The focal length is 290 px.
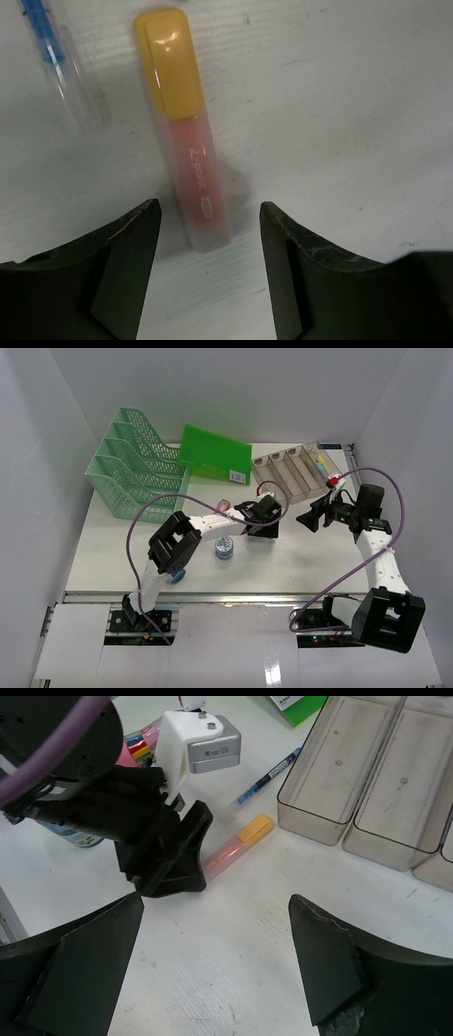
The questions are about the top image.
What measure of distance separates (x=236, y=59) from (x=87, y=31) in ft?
0.223

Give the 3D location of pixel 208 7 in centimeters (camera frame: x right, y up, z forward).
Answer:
(-0.8, 7.4, 13.2)

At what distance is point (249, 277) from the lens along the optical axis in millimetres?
180

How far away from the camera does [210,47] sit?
13.7 cm

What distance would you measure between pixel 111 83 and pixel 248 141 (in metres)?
0.073

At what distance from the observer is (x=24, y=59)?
11.8 centimetres

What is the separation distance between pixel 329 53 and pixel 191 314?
171 mm

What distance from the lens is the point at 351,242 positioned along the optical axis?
0.194m

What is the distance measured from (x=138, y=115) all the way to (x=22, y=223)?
0.077 metres

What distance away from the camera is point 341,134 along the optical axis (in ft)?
0.554

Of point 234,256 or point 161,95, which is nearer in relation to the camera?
point 161,95

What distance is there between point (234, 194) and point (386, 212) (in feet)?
0.361

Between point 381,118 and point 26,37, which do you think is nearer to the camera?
point 26,37

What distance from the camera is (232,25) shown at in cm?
13.7

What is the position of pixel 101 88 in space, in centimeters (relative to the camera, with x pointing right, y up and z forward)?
(-5.6, 3.7, 12.9)

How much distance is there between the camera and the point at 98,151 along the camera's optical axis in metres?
0.136

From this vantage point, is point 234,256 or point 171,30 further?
point 234,256

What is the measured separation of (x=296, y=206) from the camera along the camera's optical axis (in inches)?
6.86

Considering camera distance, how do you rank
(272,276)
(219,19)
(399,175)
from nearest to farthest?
(272,276)
(219,19)
(399,175)

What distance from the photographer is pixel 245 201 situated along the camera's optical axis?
0.539ft

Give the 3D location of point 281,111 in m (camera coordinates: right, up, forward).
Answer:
(0.029, 0.031, 0.155)

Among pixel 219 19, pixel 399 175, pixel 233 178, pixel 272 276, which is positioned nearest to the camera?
pixel 272 276

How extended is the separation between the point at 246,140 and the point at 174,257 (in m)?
0.077
